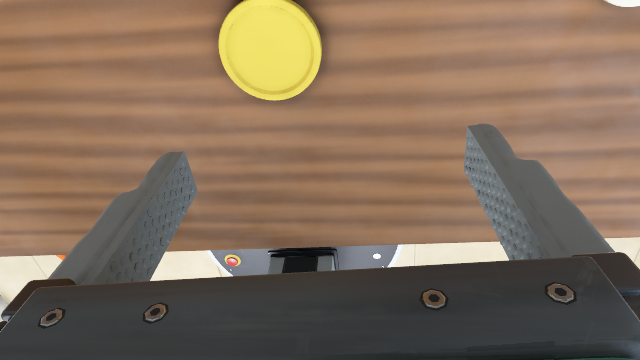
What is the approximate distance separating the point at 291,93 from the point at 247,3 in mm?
69

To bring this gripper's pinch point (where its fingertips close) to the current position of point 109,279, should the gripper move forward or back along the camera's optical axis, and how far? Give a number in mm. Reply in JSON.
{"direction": "back", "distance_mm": 55}

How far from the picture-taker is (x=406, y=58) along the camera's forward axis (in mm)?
298

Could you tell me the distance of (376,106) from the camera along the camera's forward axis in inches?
12.62

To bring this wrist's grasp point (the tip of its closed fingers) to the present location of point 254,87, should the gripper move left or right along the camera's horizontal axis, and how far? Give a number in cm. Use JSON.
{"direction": "left", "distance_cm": 5.1}

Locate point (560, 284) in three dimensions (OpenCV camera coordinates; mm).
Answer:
(41, 18, 69)

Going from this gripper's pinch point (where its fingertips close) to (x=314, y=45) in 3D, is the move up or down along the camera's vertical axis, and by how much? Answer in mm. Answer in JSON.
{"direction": "up", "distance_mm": 87}

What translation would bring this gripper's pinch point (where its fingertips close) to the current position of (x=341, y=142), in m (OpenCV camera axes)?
(0.017, -0.023, 0.176)

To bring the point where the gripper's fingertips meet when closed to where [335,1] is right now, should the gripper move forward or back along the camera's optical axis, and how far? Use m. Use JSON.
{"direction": "forward", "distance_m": 0.115}

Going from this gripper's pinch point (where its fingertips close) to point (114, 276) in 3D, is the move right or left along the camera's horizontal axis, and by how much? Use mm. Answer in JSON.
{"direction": "left", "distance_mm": 59}

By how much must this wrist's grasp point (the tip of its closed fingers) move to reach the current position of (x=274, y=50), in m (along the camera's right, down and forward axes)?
(-0.034, -0.085, 0.128)

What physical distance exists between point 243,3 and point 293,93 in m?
0.07

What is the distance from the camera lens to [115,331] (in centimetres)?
7.3

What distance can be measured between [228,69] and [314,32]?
70mm

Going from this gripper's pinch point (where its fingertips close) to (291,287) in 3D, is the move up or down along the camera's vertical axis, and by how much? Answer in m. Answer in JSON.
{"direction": "down", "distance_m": 0.028}

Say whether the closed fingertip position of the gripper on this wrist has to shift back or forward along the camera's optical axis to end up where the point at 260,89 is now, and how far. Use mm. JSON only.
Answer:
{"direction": "forward", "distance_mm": 145}

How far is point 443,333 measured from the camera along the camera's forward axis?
2.53 inches

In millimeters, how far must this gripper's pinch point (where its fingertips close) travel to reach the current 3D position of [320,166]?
191

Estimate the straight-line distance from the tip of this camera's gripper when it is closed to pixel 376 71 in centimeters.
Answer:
16.3

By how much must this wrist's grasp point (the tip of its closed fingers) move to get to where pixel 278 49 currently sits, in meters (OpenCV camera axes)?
(-0.031, -0.086, 0.127)
